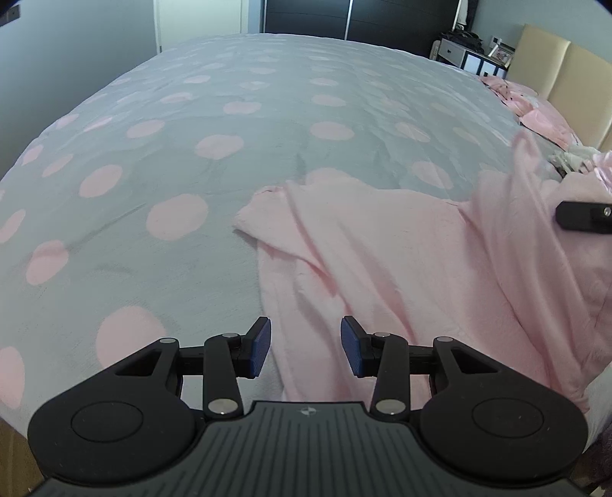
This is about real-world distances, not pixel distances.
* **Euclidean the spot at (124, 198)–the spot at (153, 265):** 130 millimeters
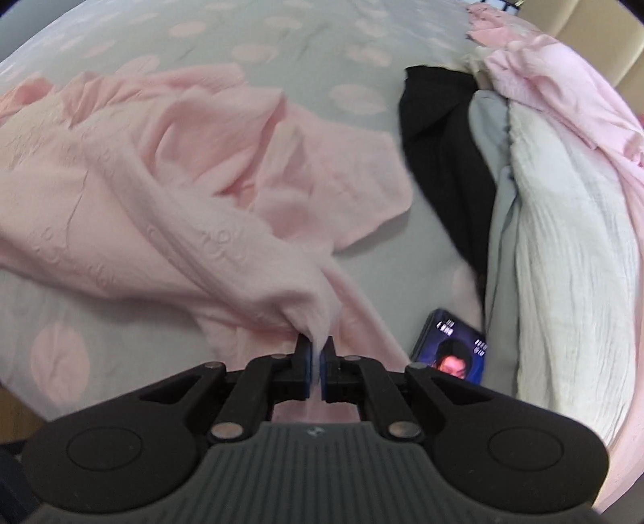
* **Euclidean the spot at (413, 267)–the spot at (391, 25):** 561 millimeters
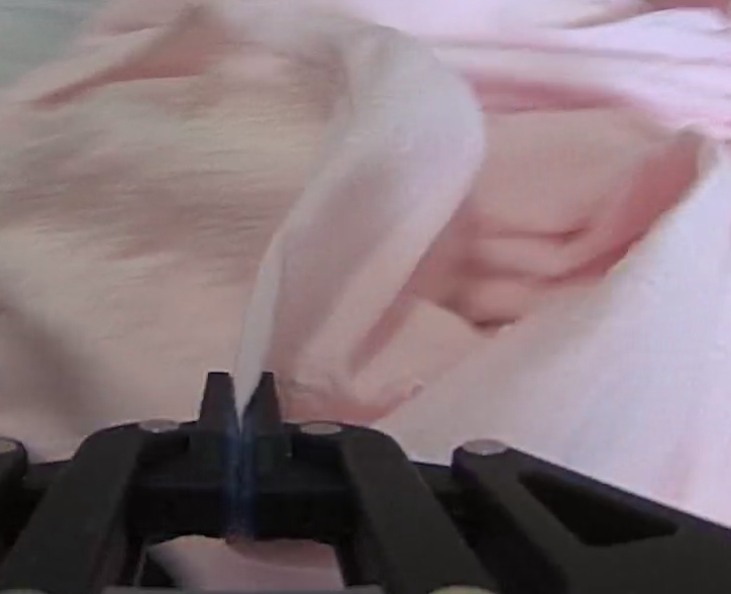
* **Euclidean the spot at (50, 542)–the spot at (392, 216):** 117 millimeters
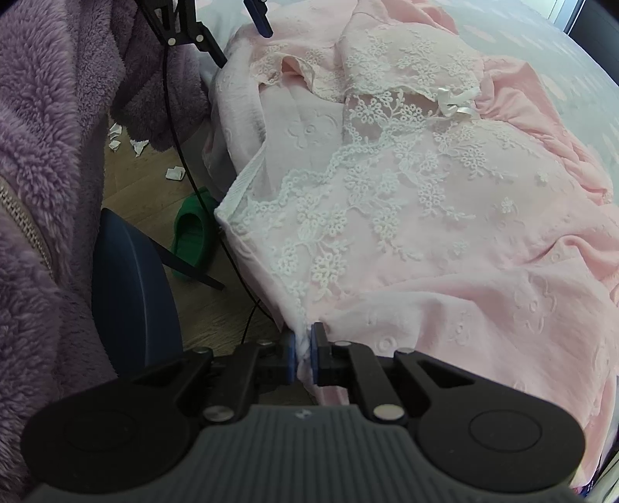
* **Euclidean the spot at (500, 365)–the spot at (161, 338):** 275 millimeters
